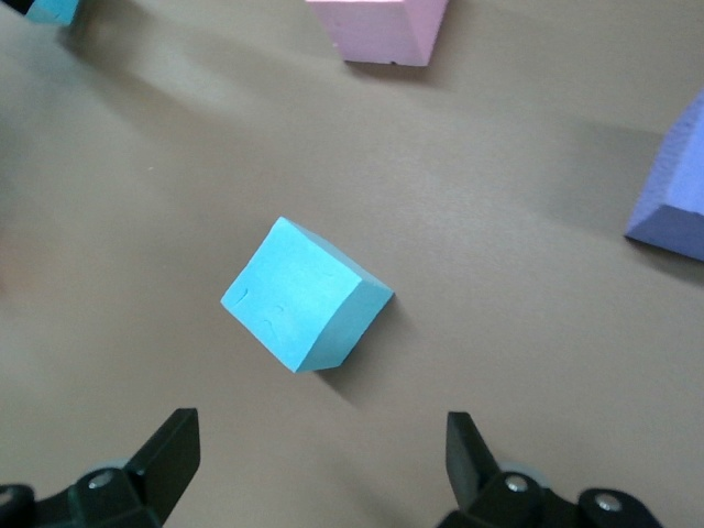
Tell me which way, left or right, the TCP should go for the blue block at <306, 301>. Left.
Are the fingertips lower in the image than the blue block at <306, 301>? Yes.
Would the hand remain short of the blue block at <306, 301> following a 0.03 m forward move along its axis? Yes.
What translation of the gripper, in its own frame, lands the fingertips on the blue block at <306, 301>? Left by 0.014 m / up by 0.034 m / forward by 0.061 m.
